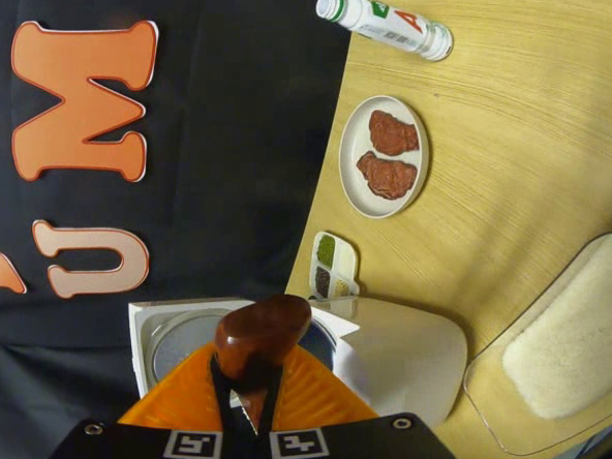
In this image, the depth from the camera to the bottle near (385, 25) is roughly 311 mm.
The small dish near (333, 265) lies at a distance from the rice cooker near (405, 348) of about 394 mm.
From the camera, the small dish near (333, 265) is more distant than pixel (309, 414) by 604 mm.
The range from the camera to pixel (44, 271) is 717 mm.
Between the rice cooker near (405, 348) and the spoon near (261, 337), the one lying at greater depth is the rice cooker.
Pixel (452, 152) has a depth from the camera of 410 mm.
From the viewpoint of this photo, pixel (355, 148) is 607 mm away.
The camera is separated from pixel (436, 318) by 380 mm.
